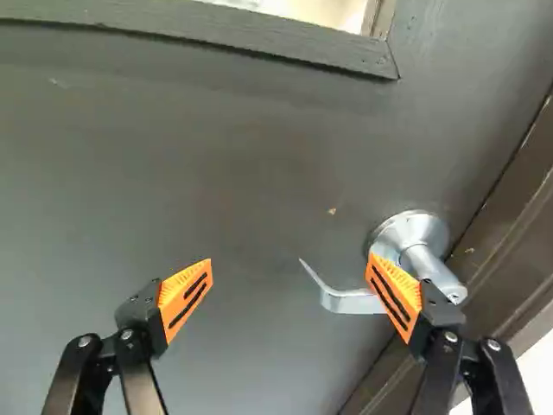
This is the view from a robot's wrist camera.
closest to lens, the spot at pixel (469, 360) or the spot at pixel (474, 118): spot at pixel (469, 360)
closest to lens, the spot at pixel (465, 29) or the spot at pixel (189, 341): spot at pixel (465, 29)
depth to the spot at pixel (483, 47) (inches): 6
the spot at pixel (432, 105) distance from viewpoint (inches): 6
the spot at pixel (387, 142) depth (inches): 7
